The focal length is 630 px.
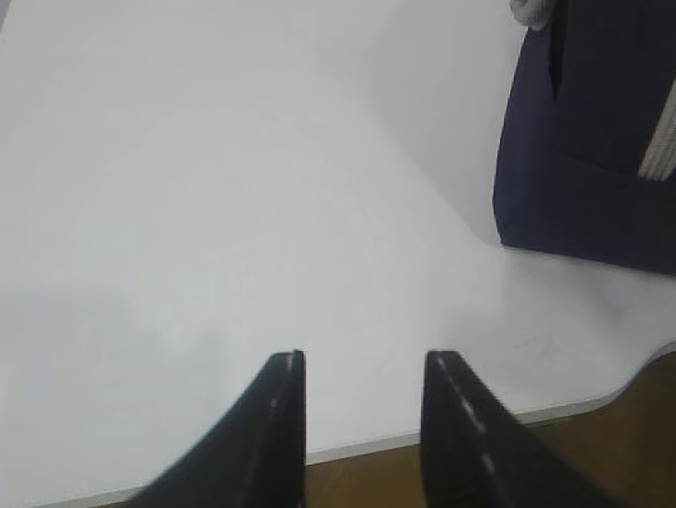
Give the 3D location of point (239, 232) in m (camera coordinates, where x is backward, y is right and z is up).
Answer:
(-0.439, -0.069, 0.015)

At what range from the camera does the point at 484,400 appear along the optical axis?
9.7cm

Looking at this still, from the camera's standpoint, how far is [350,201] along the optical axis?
0.44 metres

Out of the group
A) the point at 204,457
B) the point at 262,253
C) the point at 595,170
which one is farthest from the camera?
the point at 262,253

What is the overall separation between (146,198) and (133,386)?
0.15 m

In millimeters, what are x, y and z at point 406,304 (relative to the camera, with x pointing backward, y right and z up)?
(-389, 42, -31)

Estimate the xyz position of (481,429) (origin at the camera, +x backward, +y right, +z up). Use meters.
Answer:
(-0.088, 0.020, -0.024)

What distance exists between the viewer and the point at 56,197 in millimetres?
480

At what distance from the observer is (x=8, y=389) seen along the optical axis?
1.272 ft

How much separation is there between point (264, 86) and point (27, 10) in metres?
0.30

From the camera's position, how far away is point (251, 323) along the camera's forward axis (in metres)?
0.39

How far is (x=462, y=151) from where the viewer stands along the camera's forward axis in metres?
0.46

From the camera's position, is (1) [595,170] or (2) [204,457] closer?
(2) [204,457]

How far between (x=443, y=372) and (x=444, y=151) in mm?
373

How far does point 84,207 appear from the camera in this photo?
0.47 meters

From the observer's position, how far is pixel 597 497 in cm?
7.3

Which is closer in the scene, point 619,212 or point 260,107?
point 619,212

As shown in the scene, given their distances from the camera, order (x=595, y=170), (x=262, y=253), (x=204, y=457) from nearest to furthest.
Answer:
(x=204, y=457) < (x=595, y=170) < (x=262, y=253)

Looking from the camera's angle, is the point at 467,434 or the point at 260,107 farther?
the point at 260,107

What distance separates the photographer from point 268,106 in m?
0.52

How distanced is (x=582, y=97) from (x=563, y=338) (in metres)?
0.15

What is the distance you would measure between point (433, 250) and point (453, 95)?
15.5cm

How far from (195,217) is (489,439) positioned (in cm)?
38.9
